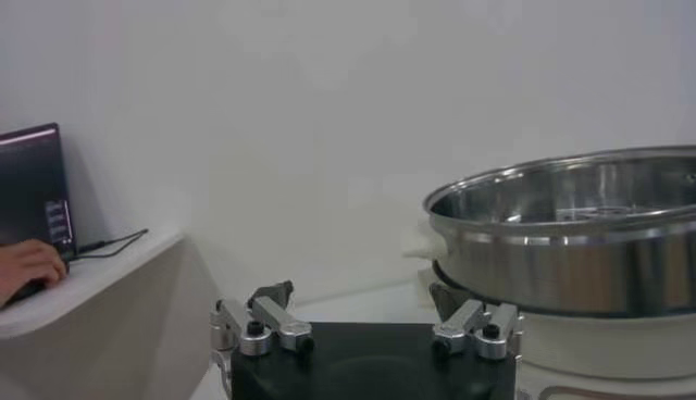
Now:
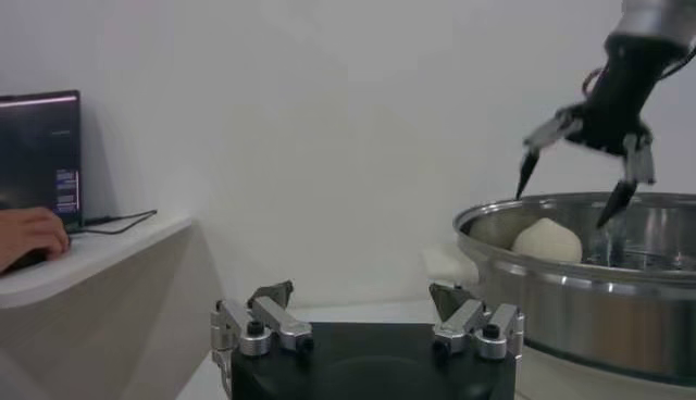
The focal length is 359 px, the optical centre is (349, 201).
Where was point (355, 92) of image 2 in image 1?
[326, 91]
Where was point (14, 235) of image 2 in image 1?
[10, 268]
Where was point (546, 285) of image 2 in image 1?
[510, 247]
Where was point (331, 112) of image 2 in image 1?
[305, 113]
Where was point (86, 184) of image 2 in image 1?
[75, 212]
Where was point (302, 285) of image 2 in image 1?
[299, 284]
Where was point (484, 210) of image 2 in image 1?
[453, 188]
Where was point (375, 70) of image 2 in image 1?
[343, 67]
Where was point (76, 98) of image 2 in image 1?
[55, 130]
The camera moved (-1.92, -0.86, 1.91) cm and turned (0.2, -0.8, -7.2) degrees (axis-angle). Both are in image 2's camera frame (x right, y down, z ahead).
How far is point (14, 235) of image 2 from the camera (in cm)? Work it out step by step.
Match in image 1: (10, 268)
Lens distortion: small
Without the rotation = (10, 268) rotated by (-0.2, 0.8, 7.2) degrees = (14, 226)
Parallax in y = 226 − 235 = -9 px, too small to triangulate
Depth ≈ 42.8 cm
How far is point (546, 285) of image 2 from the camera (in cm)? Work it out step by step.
Match in image 1: (510, 247)
Lens distortion: small
Without the rotation = (510, 247) rotated by (-0.2, 0.8, 7.2) degrees = (509, 269)
Parallax in x = 509 − 546 = -37 px
Pixels from centre = 509 − 349 = 160 px
Depth = (focal length × move right − pixels from centre × move ahead) ÷ parallax = (359 × (-1.92) − 160 × 1.91) ÷ (-37) = (-689.28 − 305.6) ÷ (-37) = -994.88 ÷ (-37) = 26.9 cm
